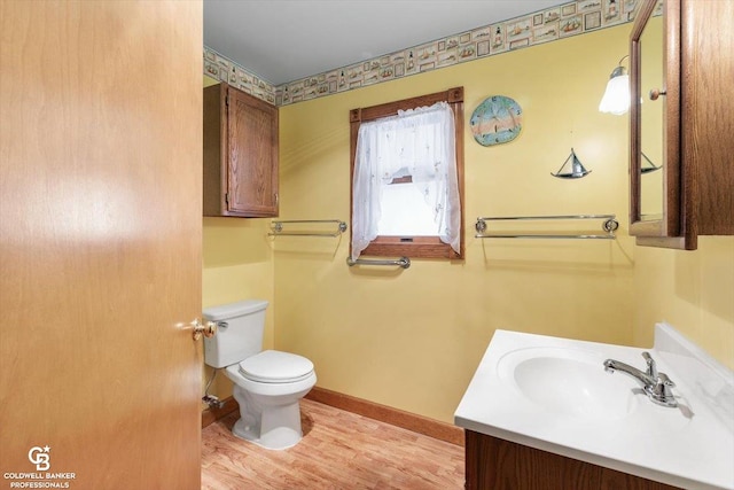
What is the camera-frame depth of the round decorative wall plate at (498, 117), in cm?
184.0
